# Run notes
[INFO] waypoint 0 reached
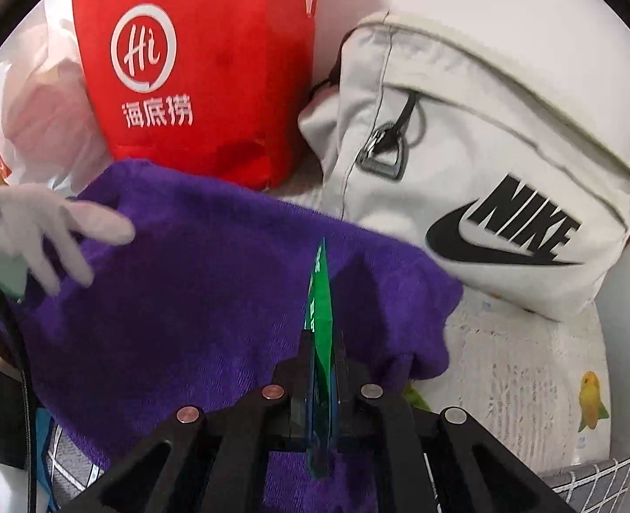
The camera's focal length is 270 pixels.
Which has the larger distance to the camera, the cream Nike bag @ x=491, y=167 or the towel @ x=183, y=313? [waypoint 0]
the towel
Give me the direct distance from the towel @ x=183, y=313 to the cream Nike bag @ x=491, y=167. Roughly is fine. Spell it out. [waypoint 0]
twenty-three centimetres
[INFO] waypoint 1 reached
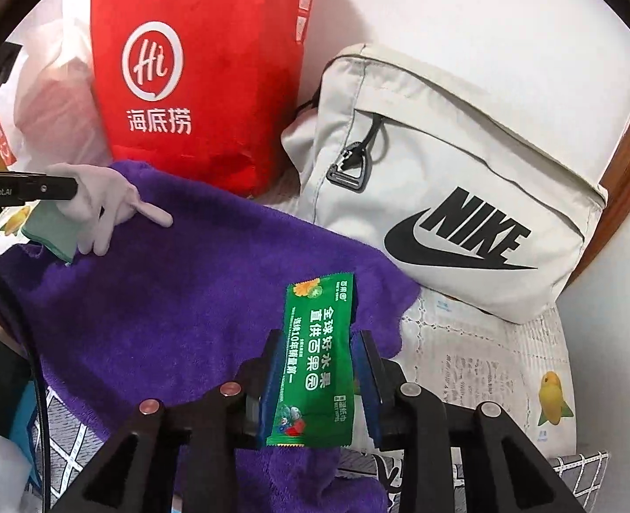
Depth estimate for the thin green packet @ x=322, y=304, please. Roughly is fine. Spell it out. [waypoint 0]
twelve centimetres
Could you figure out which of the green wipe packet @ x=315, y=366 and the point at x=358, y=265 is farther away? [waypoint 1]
the point at x=358, y=265
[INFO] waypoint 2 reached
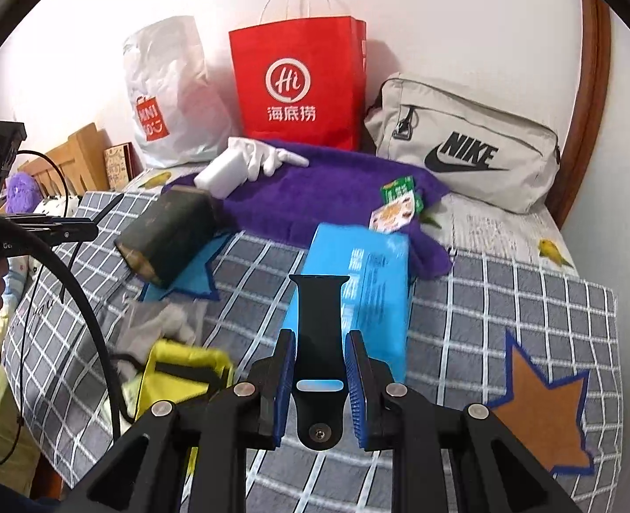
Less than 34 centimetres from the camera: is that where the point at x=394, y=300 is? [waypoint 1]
yes
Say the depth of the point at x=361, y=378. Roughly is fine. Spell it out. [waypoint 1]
nine centimetres
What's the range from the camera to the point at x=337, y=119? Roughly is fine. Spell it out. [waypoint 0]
nineteen centimetres
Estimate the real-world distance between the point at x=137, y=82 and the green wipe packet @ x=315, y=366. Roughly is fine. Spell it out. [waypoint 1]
thirty centimetres
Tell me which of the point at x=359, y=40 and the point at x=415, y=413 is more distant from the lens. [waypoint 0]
the point at x=359, y=40
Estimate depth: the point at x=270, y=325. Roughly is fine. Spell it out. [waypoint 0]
seventeen centimetres
